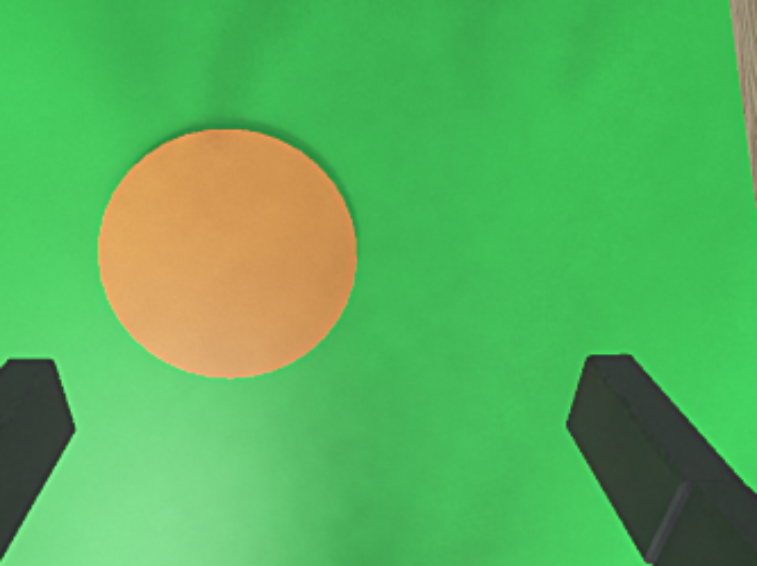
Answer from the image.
side offset from the gripper to the coaster @ column 228, row 253 (millimetres) = 33 to the left
fingertip-to-point at column 662, row 260 lateral offset (millimetres) = 143 to the right
lateral correction for the point at column 192, row 117 (millimetres) = 44 to the left
the point at column 430, row 46 relative offset (hand frame) (millimetres) = 39 to the right, 61 up, 111 forward
end effector approach distance the point at column 192, row 117 (millimetres) = 94
